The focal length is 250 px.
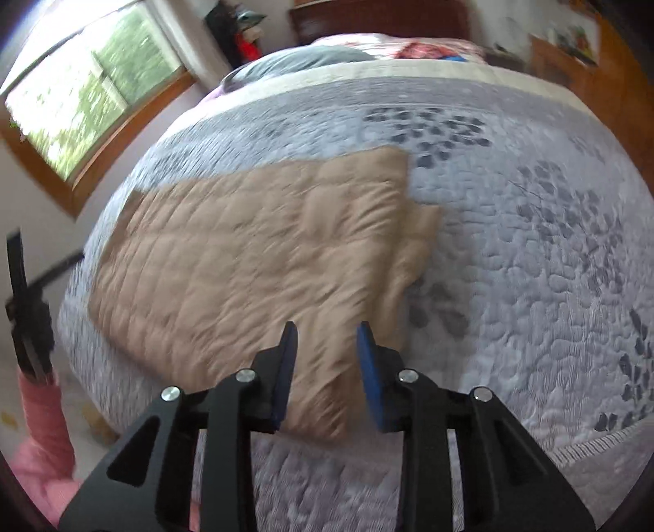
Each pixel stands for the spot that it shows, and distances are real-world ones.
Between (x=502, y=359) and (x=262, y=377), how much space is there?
19.9 centimetres

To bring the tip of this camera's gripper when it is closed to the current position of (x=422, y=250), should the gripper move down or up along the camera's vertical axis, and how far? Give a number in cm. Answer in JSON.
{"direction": "up", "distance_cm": 5.2}

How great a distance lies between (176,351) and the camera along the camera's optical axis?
0.23m

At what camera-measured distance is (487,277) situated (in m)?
0.20

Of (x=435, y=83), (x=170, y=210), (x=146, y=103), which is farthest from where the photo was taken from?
(x=146, y=103)

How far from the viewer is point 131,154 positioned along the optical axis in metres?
1.12

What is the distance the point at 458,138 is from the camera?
29.2cm

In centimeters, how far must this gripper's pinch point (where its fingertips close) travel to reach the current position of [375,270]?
7.7

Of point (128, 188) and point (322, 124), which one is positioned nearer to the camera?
point (322, 124)

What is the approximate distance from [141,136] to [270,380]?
1.89 m

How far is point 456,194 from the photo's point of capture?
25.3 cm

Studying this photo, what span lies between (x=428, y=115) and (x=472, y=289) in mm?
302

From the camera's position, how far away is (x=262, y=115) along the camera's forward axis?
487mm

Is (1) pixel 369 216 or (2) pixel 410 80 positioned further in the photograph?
(2) pixel 410 80

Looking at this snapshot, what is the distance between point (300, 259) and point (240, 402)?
16.4 cm

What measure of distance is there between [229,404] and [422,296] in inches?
7.49

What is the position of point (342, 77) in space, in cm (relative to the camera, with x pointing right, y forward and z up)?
(3.6, 49.3, 47.4)

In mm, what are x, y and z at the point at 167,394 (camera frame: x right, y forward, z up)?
(-54, 63, -42)

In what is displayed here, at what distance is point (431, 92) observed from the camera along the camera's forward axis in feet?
1.20

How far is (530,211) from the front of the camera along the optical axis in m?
0.22

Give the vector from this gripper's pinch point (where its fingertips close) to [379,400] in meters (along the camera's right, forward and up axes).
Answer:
(0.016, -0.056, -0.007)

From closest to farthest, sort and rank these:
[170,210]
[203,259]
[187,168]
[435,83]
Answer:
1. [203,259]
2. [170,210]
3. [435,83]
4. [187,168]

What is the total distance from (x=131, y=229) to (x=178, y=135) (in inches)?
19.41

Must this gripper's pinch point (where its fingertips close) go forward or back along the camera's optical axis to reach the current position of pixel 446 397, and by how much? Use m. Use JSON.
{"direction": "back", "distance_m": 0.063}

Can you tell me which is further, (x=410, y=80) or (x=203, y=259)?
(x=410, y=80)

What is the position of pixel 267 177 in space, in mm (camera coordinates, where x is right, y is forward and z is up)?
(-78, 298, 116)

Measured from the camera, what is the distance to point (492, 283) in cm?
19.9
